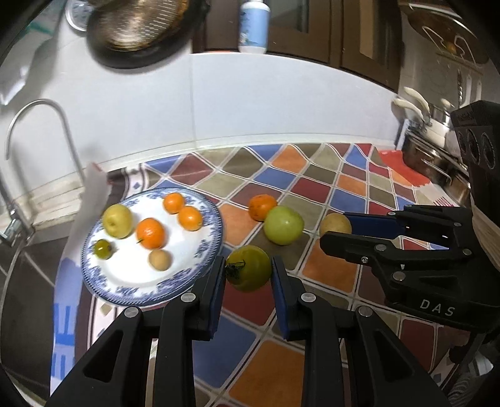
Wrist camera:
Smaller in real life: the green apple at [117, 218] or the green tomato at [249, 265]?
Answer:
The green tomato.
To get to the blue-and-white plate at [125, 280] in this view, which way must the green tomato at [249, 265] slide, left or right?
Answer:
Left.
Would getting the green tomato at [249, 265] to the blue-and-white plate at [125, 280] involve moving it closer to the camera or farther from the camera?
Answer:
Farther.
